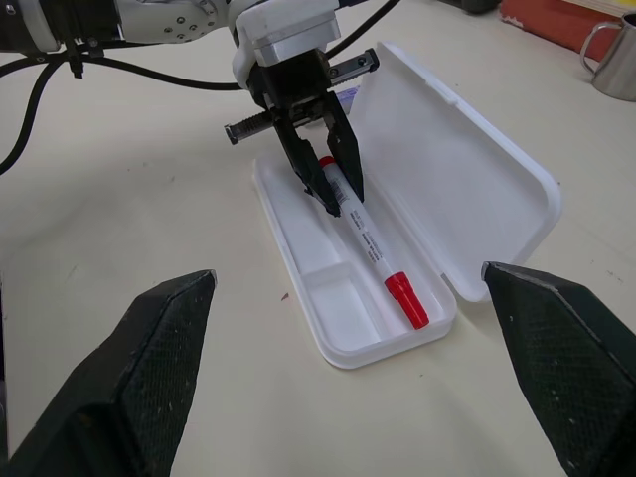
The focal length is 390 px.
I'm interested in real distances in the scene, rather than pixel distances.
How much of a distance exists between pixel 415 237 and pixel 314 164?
3.57 inches

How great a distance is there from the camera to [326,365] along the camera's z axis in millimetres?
229

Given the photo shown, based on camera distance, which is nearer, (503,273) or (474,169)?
(503,273)

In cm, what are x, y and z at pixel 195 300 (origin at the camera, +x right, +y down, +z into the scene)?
(-2.6, 1.4, 8.7)

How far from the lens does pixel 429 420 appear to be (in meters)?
0.207

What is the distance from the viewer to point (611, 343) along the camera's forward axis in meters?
0.062

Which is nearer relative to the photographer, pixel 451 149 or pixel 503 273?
pixel 503 273

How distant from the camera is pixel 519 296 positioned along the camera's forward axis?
0.086 metres

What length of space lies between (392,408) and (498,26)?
61.1 cm

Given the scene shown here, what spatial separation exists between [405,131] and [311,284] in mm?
126

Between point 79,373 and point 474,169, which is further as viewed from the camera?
point 474,169

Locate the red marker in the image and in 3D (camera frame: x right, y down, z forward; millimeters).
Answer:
(372, 249), at (40, 8, 258)

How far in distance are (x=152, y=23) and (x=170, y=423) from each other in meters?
0.273

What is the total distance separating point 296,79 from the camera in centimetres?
25.1

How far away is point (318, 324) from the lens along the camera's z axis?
0.240 metres

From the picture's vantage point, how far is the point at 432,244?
271 mm

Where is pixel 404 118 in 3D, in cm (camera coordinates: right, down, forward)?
(6.5, -8.4, 27.3)

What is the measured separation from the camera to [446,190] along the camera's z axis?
249 millimetres
